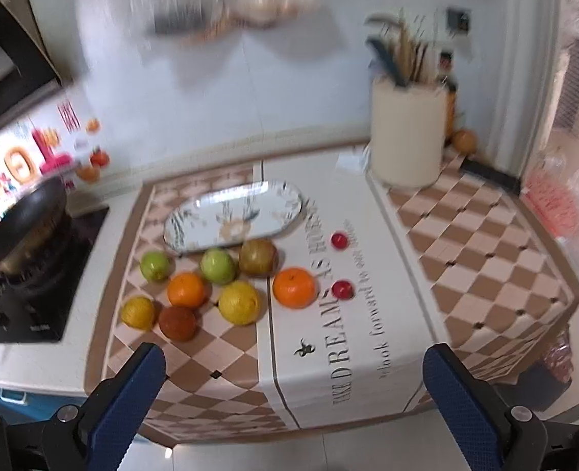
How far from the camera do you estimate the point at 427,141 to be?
53.9 centimetres

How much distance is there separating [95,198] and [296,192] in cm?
60.9

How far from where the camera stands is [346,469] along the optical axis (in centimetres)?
86.0

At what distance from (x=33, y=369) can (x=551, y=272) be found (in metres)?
1.003

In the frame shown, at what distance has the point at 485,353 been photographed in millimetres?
416

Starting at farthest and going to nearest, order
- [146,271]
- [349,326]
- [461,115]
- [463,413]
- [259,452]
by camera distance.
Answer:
[259,452] → [461,115] → [146,271] → [349,326] → [463,413]

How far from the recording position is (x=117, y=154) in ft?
2.405

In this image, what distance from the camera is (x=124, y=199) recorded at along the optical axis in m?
0.765

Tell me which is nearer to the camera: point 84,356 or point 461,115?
point 84,356

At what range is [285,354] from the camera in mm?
415

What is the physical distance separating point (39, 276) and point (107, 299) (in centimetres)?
21.7

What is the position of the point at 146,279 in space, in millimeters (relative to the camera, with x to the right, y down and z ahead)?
(-272, 81, 551)

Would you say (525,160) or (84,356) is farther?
(525,160)

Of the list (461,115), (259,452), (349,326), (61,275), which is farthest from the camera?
(259,452)

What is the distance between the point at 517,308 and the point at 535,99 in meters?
0.508

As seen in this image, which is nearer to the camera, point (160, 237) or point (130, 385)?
point (130, 385)

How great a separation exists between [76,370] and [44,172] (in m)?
0.622

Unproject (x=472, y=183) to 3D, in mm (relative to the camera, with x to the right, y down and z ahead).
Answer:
(404, -122, 609)

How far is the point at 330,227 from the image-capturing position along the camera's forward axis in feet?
1.885

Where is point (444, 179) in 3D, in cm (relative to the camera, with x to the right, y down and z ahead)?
(33.8, -12.7, 62.6)

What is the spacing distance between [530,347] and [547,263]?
0.584 ft

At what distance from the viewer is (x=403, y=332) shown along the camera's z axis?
0.409 meters

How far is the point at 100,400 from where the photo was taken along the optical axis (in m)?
0.072
